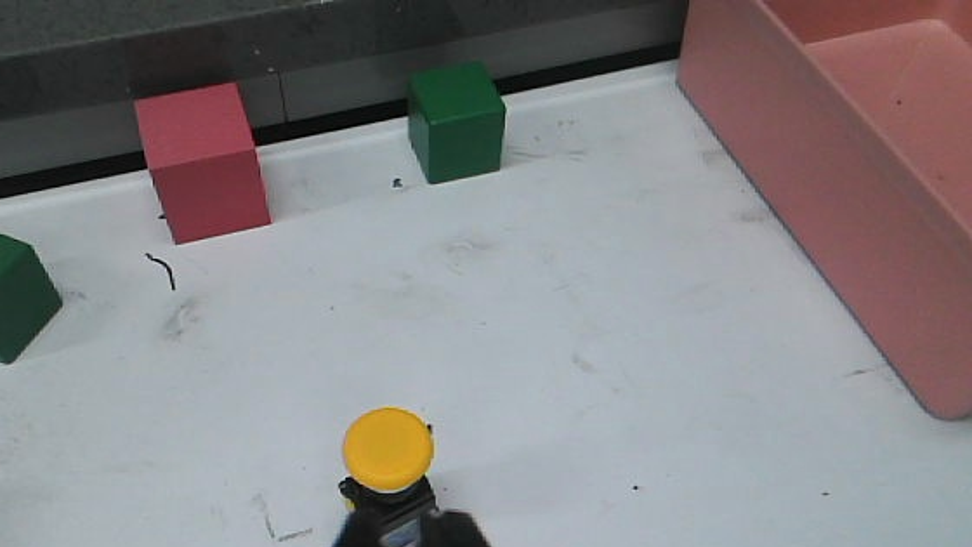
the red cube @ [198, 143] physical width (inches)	2
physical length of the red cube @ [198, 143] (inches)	3
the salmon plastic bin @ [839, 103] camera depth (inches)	17
